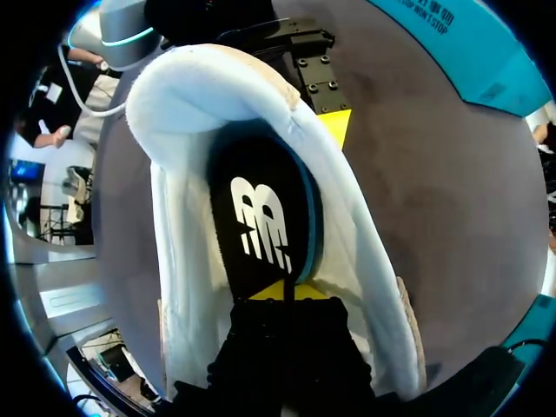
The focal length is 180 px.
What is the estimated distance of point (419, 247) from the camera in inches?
4.80

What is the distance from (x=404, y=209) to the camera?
0.412 feet

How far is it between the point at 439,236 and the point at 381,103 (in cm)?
12.9

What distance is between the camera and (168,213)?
64 millimetres

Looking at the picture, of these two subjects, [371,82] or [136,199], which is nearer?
[371,82]

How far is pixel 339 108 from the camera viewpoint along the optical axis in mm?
83

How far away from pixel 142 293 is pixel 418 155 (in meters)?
0.343

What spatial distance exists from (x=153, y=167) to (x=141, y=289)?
214 millimetres

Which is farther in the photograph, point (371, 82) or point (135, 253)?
point (135, 253)

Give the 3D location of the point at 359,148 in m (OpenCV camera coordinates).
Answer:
(0.055, -0.053, 0.133)

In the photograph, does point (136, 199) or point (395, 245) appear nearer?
point (395, 245)

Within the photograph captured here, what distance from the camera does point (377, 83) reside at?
131 mm

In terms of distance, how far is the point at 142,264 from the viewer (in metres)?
0.165

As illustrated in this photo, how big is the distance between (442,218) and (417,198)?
33 mm

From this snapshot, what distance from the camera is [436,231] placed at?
0.119 meters

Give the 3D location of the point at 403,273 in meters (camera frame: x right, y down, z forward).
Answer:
(0.092, 0.049, 0.123)

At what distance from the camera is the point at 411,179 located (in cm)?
12.5

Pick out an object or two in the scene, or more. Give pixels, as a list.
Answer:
- black insole [261,216]
